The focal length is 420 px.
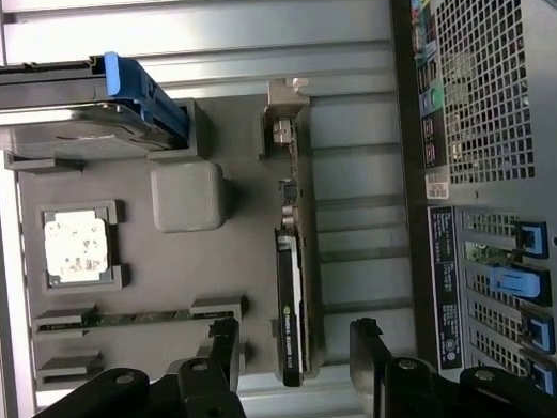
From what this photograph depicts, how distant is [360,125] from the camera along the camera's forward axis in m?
0.319

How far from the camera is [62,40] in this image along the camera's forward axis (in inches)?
12.45

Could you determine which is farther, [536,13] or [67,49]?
[67,49]

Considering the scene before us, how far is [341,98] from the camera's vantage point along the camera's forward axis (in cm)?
31.9

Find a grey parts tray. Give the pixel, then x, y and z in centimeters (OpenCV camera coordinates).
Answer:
[207,273], at (-5.3, 4.8, 31.7)

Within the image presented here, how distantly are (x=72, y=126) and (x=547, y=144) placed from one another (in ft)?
0.645

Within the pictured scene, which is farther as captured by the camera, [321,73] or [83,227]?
[321,73]

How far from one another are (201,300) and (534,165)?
0.748 ft

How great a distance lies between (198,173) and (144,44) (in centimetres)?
19.4

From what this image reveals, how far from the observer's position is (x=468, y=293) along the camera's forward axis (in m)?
0.294

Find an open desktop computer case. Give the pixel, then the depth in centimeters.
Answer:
(495, 80), 20.1 centimeters

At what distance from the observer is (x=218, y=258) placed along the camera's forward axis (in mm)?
317

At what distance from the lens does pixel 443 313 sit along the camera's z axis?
307 millimetres

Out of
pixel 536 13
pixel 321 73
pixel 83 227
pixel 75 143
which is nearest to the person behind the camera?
pixel 536 13

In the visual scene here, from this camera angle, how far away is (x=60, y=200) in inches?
12.21

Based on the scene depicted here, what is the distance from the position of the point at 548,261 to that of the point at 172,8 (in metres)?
0.297

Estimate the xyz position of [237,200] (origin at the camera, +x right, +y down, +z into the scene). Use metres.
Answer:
(-0.030, -0.006, 0.316)

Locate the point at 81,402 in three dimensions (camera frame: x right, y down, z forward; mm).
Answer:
(-41, 40, 87)

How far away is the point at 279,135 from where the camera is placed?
24.8 centimetres

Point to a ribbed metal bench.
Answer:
[207,5]
